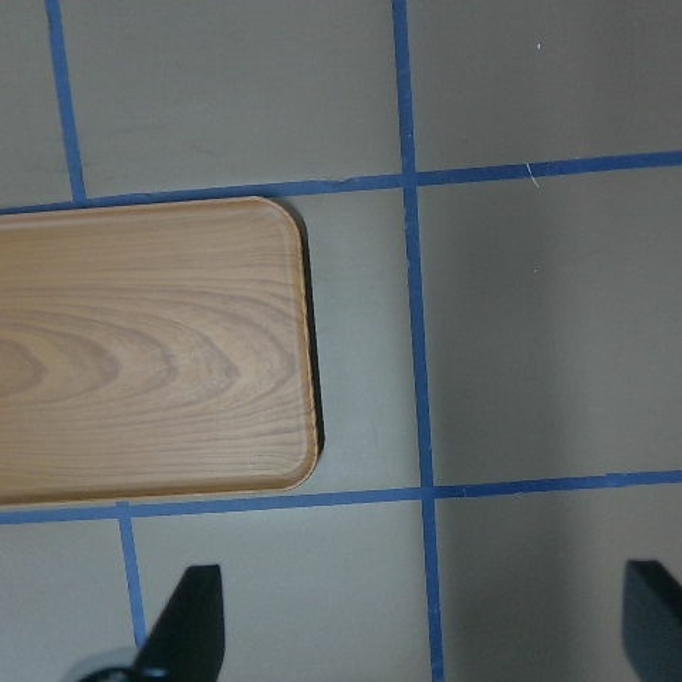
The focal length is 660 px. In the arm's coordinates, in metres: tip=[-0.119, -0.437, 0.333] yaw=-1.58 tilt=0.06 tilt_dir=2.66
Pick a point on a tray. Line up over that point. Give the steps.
Tray: pixel (103, 351)
Spot straight below the gripper: (397, 348)
Error right in the image ~ -0.222 m
Error up in the image ~ -0.001 m
Image right, in the arm's axes = (cos(yaw), sin(yaw)) = (cos(-1.58), sin(-1.58)) = (-0.009, -1.000)
Image up, in the arm's axes = (-sin(yaw), cos(yaw)) = (1.000, -0.009)
Move = error right * image right + error up * image up = -0.222 * (-0.009, -1.000) + (-0.001) * (1.000, -0.009) = (0.001, 0.222) m
New position = tip + move = (-0.119, -0.437) + (0.001, 0.222) = (-0.118, -0.215) m
Length of the move = sqrt(0.001**2 + 0.222**2) = 0.222 m
Already lined up (within 0.02 m)? 0.222 >= 0.02, so no
